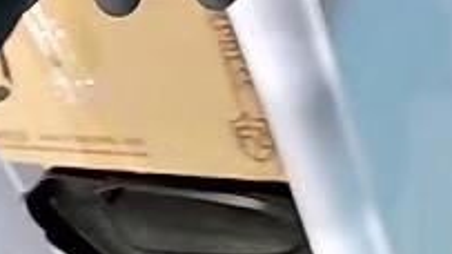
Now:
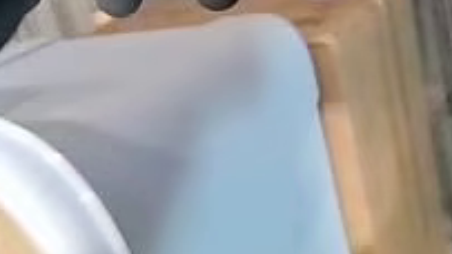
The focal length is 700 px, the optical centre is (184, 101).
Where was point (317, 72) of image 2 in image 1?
out of view
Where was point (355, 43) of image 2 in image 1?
out of view
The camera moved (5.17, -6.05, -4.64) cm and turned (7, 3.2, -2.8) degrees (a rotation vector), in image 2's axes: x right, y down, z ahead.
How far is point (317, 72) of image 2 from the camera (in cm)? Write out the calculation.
In image 1: out of view, so can't triangulate
Depth: about 49.0 cm
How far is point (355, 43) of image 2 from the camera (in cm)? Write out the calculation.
In image 1: out of view, so can't triangulate
Depth: about 50.2 cm
